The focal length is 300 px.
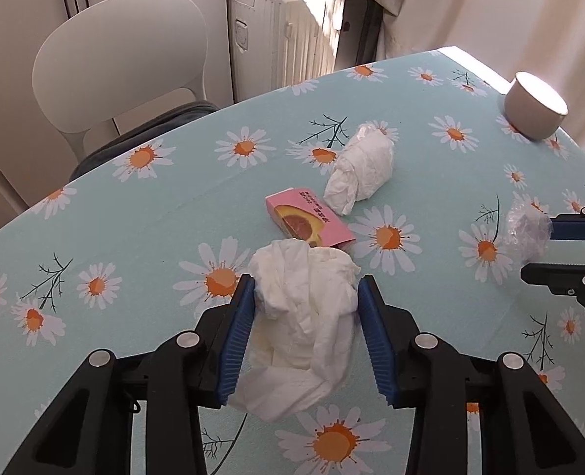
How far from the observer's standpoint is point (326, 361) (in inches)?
3.94

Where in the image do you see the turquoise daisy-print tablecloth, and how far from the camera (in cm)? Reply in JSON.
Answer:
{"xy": [133, 232], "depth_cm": 22.6}

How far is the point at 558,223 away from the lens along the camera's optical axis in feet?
0.504

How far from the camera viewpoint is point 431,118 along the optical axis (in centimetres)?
32.1

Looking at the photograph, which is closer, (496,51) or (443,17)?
(496,51)

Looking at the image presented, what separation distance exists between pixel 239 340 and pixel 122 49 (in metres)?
0.640

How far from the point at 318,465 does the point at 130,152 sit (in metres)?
0.314

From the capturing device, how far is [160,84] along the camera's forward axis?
22.60 inches

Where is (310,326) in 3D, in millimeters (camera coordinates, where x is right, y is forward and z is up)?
(6, 106, -32)

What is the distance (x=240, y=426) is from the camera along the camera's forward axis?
0.537 feet

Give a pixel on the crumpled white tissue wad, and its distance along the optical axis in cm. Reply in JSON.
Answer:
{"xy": [300, 306], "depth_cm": 11.0}

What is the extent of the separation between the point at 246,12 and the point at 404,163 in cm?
87.1

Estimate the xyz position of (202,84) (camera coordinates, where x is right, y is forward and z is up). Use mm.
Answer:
(-226, 657, 372)

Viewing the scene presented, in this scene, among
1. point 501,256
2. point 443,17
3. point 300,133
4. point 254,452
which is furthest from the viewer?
point 443,17

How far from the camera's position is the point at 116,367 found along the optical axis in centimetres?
6.9

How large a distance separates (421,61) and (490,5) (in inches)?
19.91

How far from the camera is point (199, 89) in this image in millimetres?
663

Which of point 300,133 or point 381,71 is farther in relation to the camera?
point 381,71

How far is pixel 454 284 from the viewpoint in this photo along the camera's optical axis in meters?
0.217
